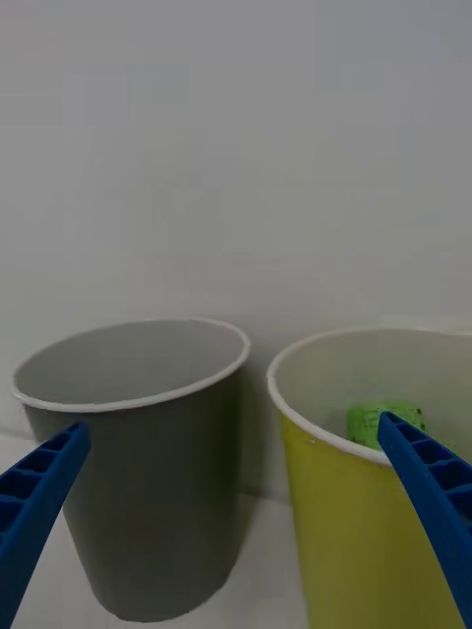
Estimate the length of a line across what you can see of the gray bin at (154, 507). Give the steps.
True size: about 28.2 cm
Opposite edges: (115, 326), (219, 587)
Size in the image = sqrt((219 - 115)^2 + (587 - 326)^2) = 281 px
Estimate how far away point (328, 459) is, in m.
0.210
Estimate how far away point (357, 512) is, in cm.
21.3
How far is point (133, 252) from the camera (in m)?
0.442
